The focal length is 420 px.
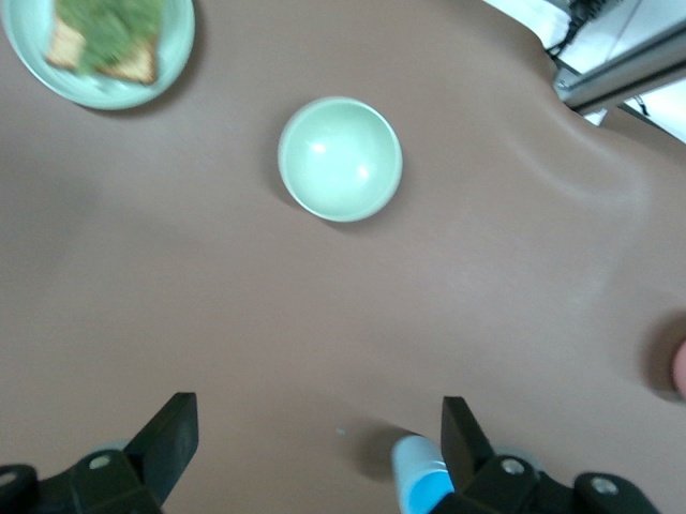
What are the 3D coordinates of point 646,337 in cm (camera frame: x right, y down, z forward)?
(42.2, 10.7, 57.9)

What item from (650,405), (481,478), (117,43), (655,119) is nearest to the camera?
(481,478)

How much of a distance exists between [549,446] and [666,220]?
13.87 inches

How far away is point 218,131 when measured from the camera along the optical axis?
50.2cm

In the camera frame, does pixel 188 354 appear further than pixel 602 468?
No

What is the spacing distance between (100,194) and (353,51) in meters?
0.352

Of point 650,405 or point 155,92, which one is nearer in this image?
point 155,92

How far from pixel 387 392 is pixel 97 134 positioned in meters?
0.483

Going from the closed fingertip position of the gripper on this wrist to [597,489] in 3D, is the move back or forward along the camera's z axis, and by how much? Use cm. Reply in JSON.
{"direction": "back", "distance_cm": 7.1}

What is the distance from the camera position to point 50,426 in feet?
1.693

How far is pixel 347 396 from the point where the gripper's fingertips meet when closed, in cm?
40.1

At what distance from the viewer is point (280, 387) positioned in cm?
53.8

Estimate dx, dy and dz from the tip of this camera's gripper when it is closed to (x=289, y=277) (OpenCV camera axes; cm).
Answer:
(-6.1, -4.2, 36.2)

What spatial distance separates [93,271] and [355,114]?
36.8 cm

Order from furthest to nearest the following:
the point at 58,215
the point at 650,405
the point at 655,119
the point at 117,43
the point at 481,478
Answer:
the point at 650,405 → the point at 655,119 → the point at 58,215 → the point at 117,43 → the point at 481,478

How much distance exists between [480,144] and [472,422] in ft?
1.540

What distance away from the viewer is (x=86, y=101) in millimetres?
469

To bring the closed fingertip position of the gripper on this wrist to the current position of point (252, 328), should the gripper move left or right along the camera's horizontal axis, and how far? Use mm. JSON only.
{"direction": "left", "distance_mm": 109}

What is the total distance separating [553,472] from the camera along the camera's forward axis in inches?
23.03

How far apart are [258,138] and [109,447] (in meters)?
0.434

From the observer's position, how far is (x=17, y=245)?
49.3 cm

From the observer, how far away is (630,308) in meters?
0.572

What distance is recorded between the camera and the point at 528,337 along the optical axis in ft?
1.846

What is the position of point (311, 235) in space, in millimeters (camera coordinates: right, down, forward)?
(-44, -33, 524)

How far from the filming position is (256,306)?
52.6 centimetres

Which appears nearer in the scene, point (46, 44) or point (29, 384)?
point (46, 44)

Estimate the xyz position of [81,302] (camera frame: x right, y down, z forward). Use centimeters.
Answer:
(-32.5, 5.0, 50.6)
